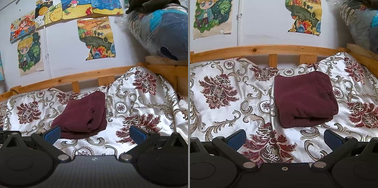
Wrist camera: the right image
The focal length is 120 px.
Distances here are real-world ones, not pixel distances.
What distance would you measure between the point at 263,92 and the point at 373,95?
0.53 meters

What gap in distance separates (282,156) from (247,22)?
71.4 centimetres

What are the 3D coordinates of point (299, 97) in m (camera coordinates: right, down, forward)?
(0.051, 0.011, 0.393)

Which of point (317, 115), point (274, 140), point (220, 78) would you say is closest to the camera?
point (274, 140)

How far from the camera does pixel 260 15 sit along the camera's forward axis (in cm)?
61.4

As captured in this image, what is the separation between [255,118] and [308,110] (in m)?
0.17

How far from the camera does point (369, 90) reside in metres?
0.51

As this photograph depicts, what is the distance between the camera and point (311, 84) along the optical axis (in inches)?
18.02

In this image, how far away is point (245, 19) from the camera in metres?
0.60

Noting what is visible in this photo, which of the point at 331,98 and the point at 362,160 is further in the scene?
the point at 331,98

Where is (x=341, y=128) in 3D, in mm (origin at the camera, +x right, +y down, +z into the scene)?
(188, 110, 348)

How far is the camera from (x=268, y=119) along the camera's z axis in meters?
0.37

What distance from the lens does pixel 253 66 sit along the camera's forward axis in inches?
25.12

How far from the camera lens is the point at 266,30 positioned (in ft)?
2.18

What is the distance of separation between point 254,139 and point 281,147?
0.07 meters

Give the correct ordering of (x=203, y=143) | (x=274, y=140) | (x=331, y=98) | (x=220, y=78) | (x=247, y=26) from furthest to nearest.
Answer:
(x=247, y=26)
(x=220, y=78)
(x=331, y=98)
(x=274, y=140)
(x=203, y=143)

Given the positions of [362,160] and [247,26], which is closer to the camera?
[362,160]

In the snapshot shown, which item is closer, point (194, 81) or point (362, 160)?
point (362, 160)

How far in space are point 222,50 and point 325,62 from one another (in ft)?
1.95

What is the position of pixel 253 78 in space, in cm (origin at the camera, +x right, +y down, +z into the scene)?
(-15.4, -7.8, 58.8)

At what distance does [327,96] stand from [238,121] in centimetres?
29.6

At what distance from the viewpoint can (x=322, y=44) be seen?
79.0 centimetres

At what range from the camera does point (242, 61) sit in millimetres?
614
